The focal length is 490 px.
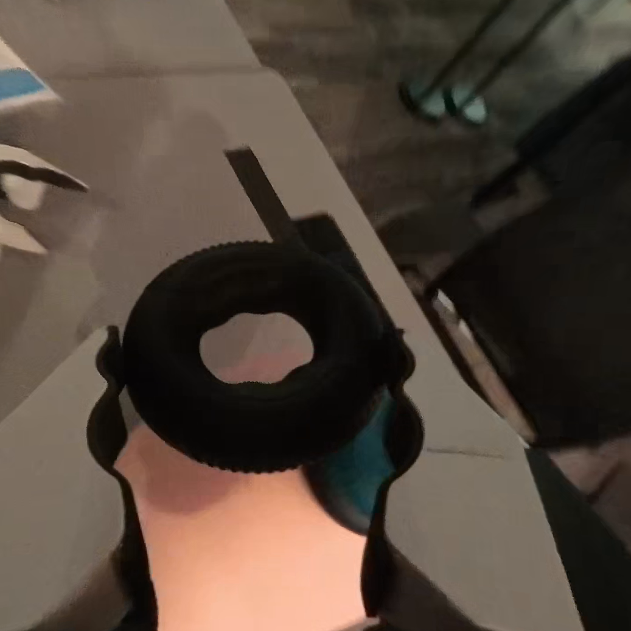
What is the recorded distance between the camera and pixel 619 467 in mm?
822

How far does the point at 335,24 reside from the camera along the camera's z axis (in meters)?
2.350

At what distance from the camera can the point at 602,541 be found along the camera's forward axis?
0.244ft

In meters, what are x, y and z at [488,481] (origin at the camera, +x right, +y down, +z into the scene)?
(0.028, 0.029, 0.084)

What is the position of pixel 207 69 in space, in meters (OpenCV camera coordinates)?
(-0.176, -0.371, 0.795)

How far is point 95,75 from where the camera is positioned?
67.4cm

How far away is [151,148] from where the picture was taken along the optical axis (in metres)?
0.661

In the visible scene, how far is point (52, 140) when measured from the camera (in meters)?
0.592

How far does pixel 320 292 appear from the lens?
0.501 ft

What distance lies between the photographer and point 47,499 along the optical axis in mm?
71

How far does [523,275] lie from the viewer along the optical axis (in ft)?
3.388
